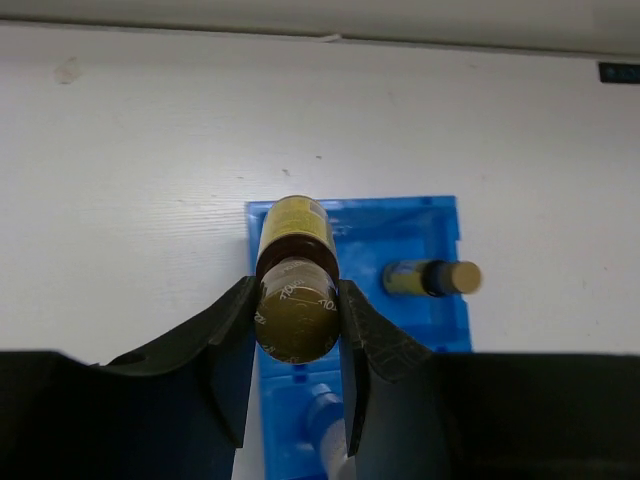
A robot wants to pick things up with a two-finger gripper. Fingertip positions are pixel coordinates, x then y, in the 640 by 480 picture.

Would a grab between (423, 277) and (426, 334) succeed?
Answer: No

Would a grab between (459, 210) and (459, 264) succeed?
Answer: No

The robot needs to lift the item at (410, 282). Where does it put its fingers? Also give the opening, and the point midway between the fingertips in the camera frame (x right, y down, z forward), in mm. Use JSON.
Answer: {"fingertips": [[440, 251], [445, 307]], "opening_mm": 51, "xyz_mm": [119, 32, 358]}

